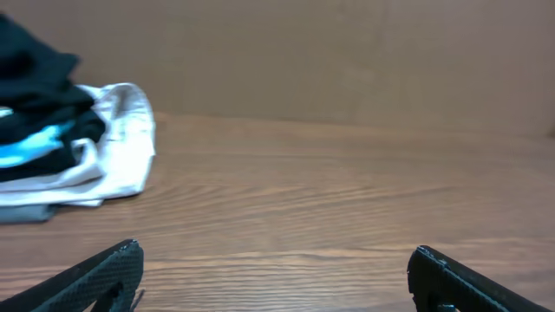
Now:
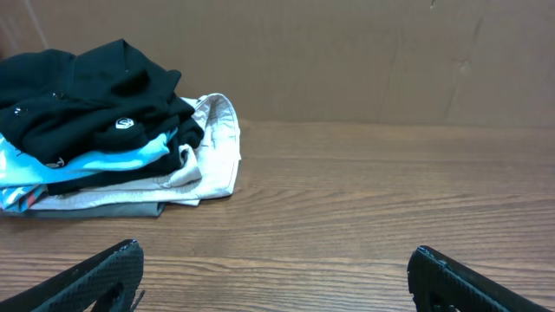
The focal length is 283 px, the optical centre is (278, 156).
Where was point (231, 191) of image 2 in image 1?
[140, 189]
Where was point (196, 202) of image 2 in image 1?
[97, 202]
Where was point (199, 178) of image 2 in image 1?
[100, 175]
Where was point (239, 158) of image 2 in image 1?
[153, 153]
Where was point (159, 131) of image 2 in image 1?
[47, 122]
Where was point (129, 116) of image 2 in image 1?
[4, 104]
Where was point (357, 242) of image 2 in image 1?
[268, 235]
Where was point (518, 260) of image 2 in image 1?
[403, 242]
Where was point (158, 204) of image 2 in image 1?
[47, 206]
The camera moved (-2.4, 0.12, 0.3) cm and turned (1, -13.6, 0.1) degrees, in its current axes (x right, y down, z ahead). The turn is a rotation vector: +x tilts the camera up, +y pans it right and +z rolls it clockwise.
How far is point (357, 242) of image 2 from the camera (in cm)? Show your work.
Match in image 1: (268, 235)
Lens distortion: small
With the camera's turn undone = (268, 235) rotated by (-1, 13.6, -0.1) degrees = (336, 242)
Parallax in x = 336 - 357 = -21 px
Pixels from centre = 336 - 278 = 58 px
Depth = (focal length · move right - pixels from centre · move ahead) / parallax = (283 · (-2.4) - 58 · 0.3) / (-21) = (-679.2 - 17.4) / (-21) = -696.6 / (-21) = 33.2 cm
